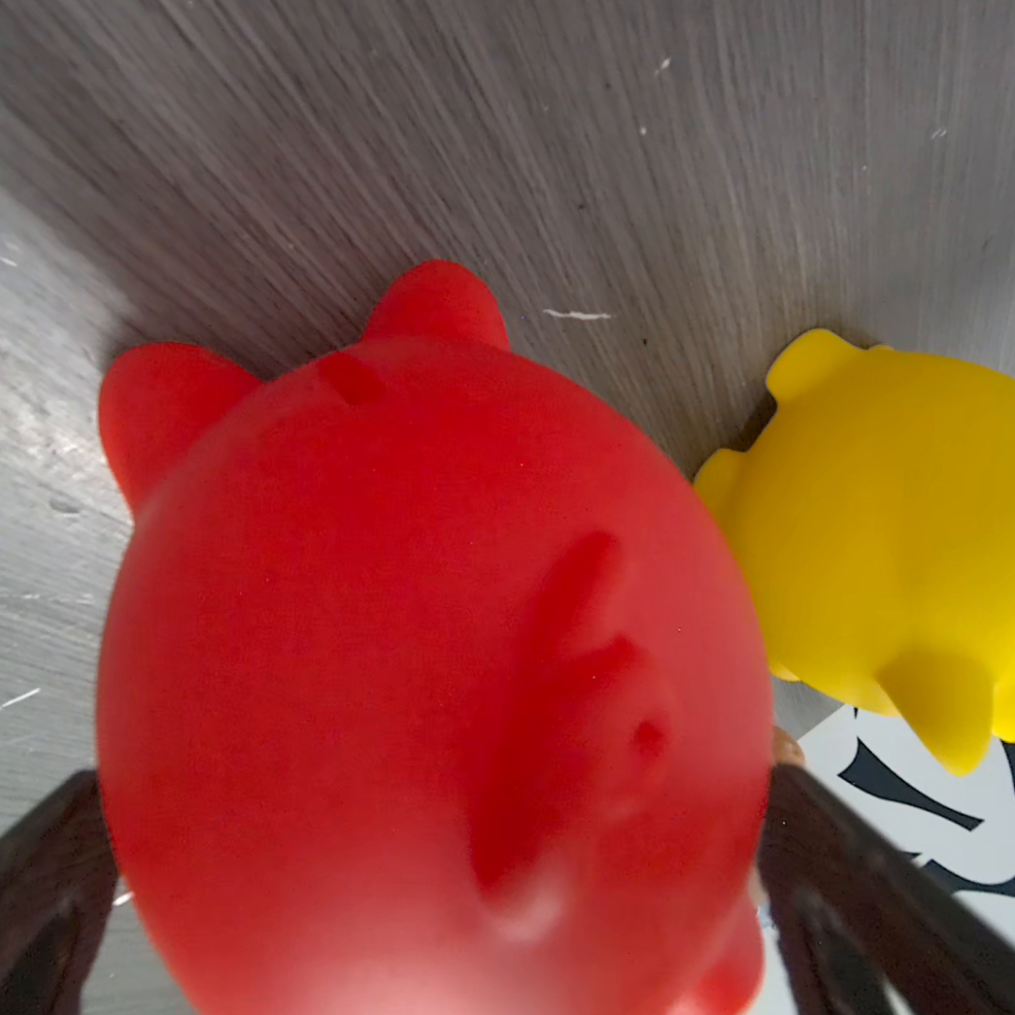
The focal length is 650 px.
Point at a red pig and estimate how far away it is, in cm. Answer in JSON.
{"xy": [435, 680], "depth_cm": 7.1}
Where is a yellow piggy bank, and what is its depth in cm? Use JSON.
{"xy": [921, 510], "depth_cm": 18.1}
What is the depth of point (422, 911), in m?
0.07
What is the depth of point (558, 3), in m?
0.12
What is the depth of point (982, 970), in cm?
6.1
